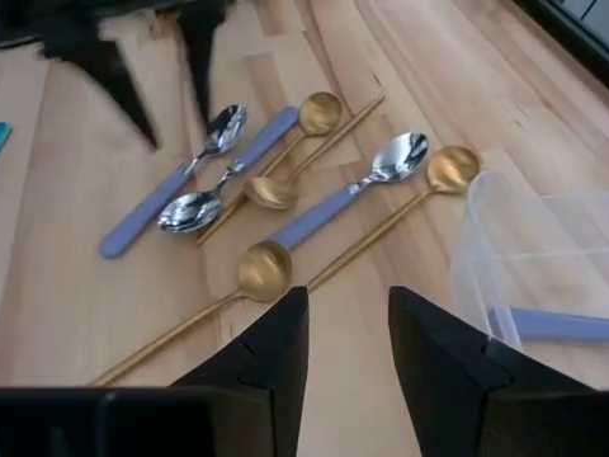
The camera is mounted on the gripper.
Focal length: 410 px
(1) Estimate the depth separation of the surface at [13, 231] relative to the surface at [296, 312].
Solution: 8.8 inches.
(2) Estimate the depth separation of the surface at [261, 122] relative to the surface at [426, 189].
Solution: 2.2 inches.
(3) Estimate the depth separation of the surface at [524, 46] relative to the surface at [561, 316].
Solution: 7.1 inches.
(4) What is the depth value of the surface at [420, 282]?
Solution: 10.6 inches.
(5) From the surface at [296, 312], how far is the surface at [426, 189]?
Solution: 9.8 inches.
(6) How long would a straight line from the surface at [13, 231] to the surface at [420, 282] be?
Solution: 11.7 inches.
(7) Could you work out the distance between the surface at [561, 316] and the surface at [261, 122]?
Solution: 10.8 inches.
